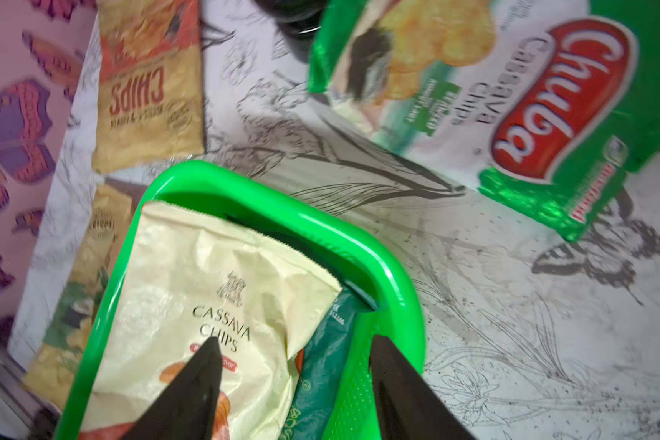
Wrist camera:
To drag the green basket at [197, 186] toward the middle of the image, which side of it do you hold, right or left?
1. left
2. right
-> 2. right
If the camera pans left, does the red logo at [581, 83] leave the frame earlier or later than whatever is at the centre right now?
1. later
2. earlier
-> 2. earlier
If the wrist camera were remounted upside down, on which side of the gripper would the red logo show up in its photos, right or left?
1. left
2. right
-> 1. left
